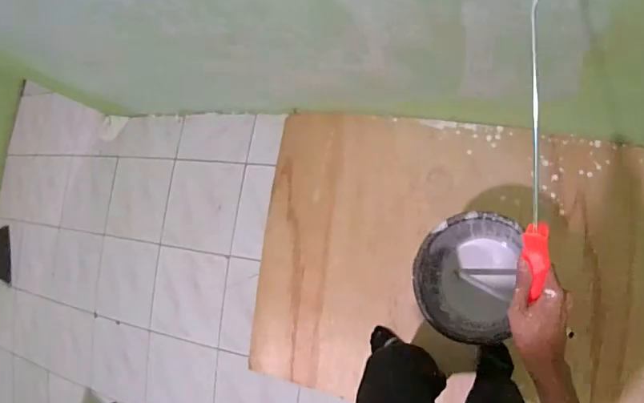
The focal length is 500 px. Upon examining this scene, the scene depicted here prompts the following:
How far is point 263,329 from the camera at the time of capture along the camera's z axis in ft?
4.908

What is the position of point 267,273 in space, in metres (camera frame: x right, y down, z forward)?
(-0.174, 0.222, 1.546)

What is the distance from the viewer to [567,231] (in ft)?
4.062

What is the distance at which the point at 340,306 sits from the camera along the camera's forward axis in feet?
4.782

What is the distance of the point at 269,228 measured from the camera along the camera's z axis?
1568 mm

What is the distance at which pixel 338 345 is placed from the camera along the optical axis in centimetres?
143.3

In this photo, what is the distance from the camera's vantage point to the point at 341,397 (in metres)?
1.388

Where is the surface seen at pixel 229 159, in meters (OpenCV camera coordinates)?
(-0.316, -0.145, 1.658)

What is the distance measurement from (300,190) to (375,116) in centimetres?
32.0

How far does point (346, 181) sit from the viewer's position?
149.7 centimetres

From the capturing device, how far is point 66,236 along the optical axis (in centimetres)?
188.6

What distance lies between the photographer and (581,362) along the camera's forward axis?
114.1 centimetres

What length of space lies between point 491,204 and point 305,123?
638 millimetres

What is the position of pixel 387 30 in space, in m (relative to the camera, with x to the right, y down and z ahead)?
(0.118, -0.344, 0.949)
